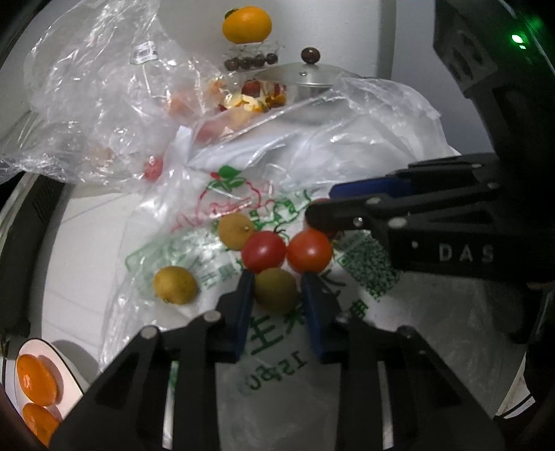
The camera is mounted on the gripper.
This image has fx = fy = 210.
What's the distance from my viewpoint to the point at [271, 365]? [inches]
3.9 in

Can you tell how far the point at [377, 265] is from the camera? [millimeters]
136 mm

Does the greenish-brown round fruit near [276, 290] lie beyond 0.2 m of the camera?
no

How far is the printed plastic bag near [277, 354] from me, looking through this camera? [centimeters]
10.4 cm

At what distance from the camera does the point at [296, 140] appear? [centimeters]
14.9 cm

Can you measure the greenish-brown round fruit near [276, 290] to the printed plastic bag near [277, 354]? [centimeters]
3.9 cm

